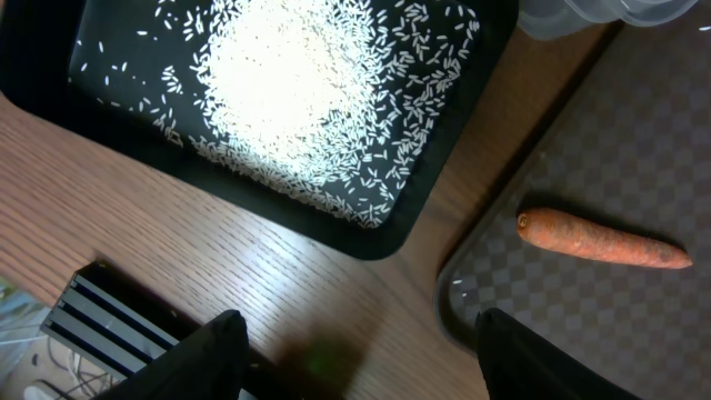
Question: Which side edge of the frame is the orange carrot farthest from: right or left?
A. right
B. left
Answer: B

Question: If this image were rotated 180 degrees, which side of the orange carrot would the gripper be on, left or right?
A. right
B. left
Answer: A

